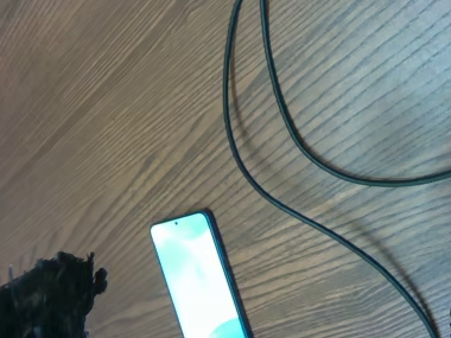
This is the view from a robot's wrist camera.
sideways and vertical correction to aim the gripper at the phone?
Left: 2.8 inches / down: 8.6 inches
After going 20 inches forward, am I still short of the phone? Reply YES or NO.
NO
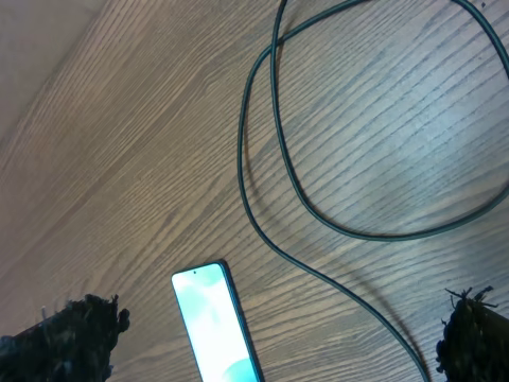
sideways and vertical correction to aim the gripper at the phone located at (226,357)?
Left: 2.5 inches / down: 9.2 inches
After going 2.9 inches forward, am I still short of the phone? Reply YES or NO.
YES
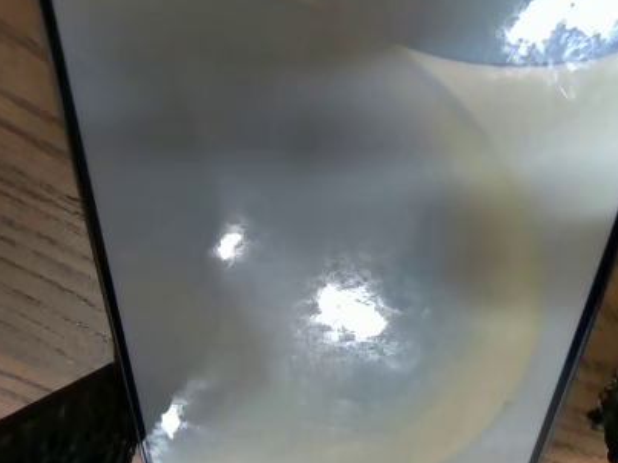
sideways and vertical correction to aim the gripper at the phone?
Left: 0.0 inches / up: 2.2 inches
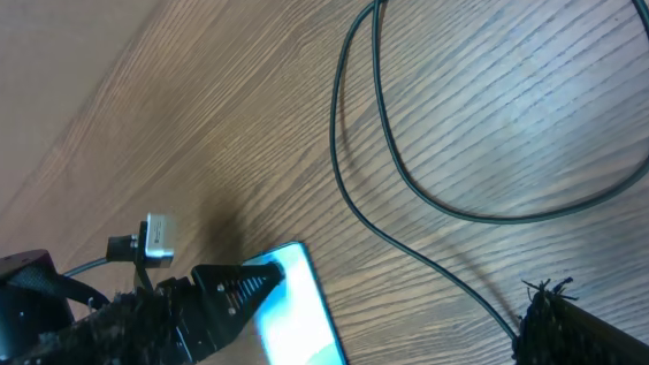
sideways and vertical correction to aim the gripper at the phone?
Left: 2.3 inches / down: 8.5 inches
